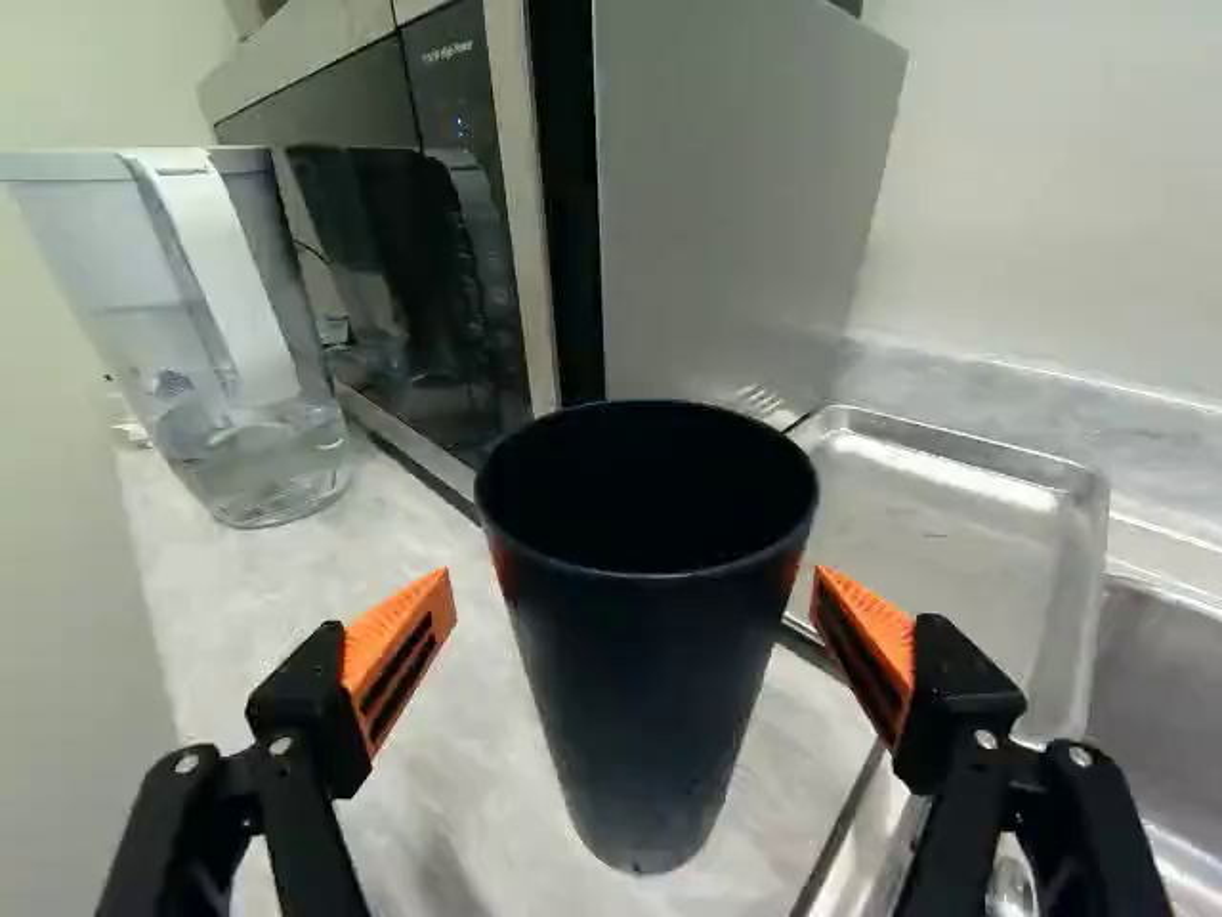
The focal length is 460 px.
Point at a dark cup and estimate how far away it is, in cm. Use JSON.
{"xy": [646, 524], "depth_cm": 17.8}
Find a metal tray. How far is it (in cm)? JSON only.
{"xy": [982, 533], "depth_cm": 35.2}
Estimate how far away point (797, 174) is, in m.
0.29
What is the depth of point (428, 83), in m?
0.18
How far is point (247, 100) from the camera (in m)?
0.33
